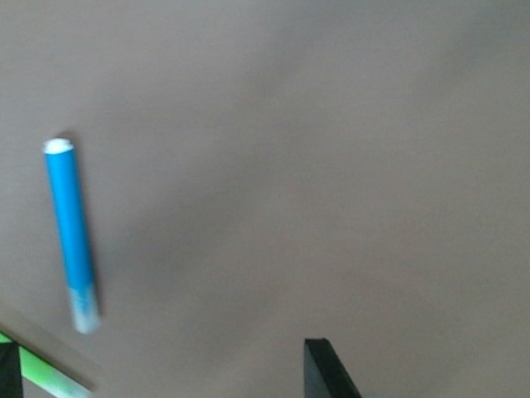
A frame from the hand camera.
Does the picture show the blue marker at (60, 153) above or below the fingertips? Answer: Above.
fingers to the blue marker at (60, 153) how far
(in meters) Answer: 0.153 metres.
